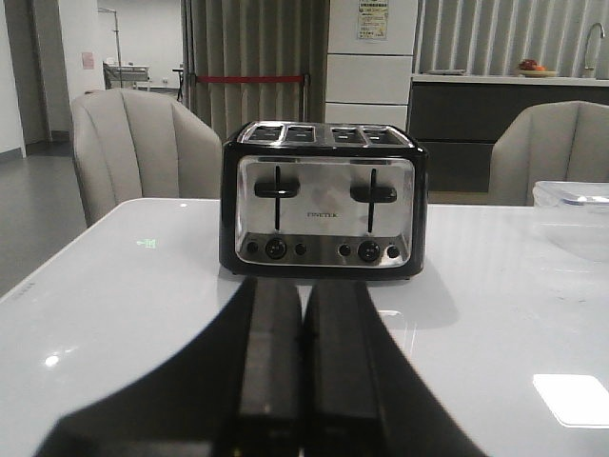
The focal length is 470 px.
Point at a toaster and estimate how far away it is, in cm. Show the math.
Location: (324, 200)
Opposite edges: (221, 197), (425, 204)
Apparent size = √((425 - 221)² + (204 - 197)²) = 204 px
Physical size ≈ 25.0 cm
Distance = focal length × physical size / apparent size = 470 × 25.0 / 204 = 57.6 cm
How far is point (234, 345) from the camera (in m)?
0.09
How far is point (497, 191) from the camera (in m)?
1.67
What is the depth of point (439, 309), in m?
0.54
